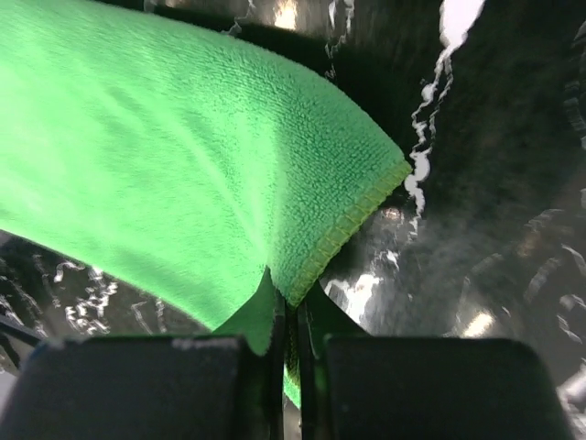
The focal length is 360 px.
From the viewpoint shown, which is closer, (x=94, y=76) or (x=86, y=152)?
(x=94, y=76)

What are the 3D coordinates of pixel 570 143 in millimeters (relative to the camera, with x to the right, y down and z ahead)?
(86, -25, 111)

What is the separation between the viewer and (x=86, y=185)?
0.19 m

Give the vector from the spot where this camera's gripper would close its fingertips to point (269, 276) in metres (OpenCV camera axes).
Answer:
(-0.008, -0.001, -0.025)

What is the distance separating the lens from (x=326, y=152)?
4.44 inches

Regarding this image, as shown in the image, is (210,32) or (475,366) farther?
(210,32)

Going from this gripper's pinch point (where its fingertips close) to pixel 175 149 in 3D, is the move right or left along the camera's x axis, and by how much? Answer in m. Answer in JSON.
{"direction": "left", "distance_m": 0.053}

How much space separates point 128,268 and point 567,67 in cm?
22.4

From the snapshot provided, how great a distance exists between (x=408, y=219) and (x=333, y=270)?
4.8cm

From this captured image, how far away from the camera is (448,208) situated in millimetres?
138

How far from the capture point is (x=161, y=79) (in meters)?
0.14

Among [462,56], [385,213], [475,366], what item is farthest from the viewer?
[385,213]

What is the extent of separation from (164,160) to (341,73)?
91 mm

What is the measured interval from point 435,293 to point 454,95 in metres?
0.09

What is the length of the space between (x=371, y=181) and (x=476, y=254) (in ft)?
0.21

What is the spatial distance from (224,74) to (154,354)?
112 mm

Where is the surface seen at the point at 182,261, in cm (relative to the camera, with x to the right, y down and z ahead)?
(-6.4, 2.1, 20.0)

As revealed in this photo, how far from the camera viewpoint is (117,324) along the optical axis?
29.8cm

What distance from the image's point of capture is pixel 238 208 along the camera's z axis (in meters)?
0.16

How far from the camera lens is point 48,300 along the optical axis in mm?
321

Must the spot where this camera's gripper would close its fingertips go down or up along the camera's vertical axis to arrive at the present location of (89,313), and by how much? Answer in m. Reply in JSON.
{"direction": "down", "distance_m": 0.058}

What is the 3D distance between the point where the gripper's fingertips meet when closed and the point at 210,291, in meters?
0.07

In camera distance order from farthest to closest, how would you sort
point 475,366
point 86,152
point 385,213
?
point 86,152 > point 385,213 > point 475,366

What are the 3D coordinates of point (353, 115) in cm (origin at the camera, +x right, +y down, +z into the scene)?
(1.8, -3.5, 11.5)

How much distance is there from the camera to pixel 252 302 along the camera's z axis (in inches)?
3.96

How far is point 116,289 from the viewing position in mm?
266
